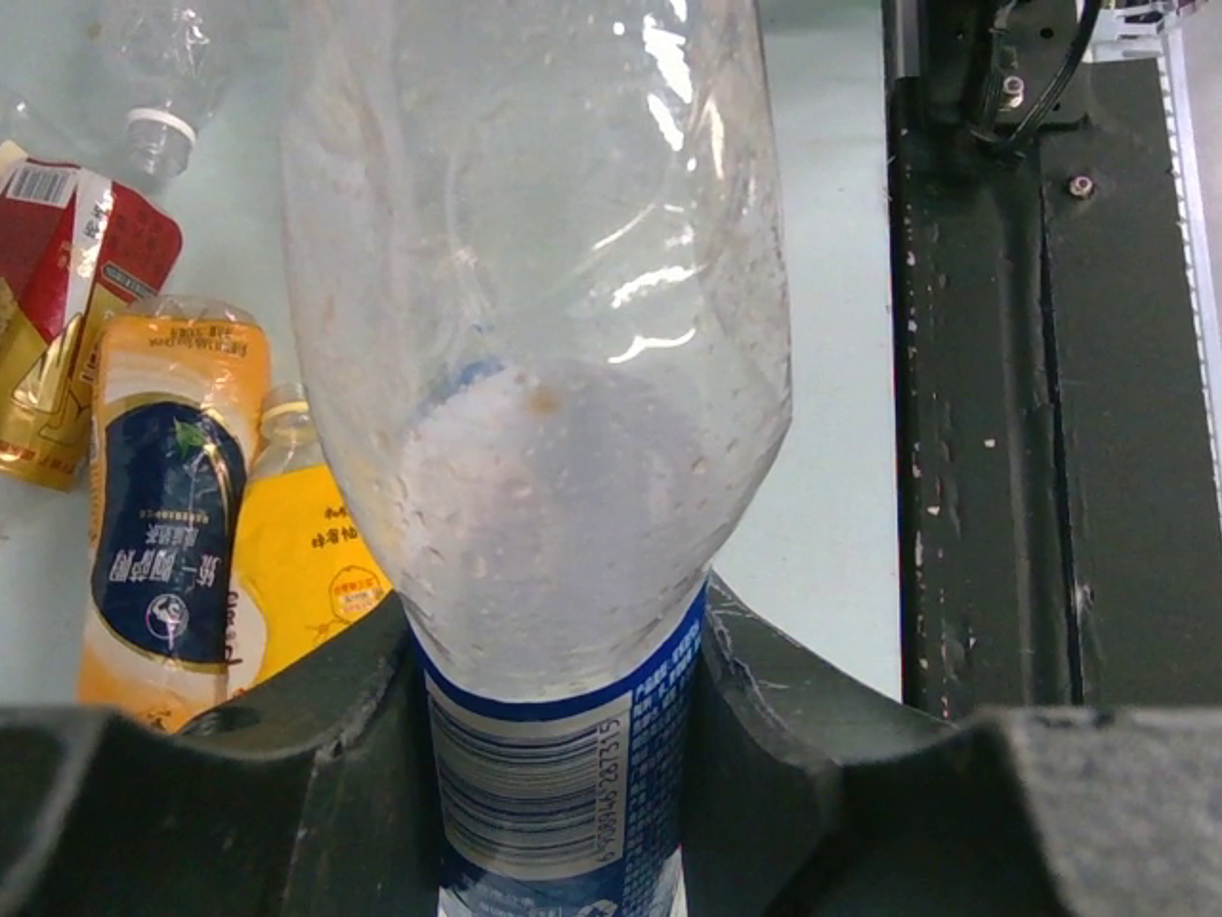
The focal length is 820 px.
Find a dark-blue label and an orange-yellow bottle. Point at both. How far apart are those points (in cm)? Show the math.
Dark-blue label: pixel (174, 459), depth ≈ 33.0 cm
Orange-yellow bottle: pixel (310, 581), depth ≈ 31.9 cm
Difference across the image ≈ 7.6 cm
Depth difference = 33.0 - 31.9 = 1.1 cm
Total distance = √(difference across the image² + depth difference²) = √(7.6² + 1.1²) = 7.7 cm
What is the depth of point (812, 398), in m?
0.364
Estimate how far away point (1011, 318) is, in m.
0.361
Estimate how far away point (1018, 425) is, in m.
0.348
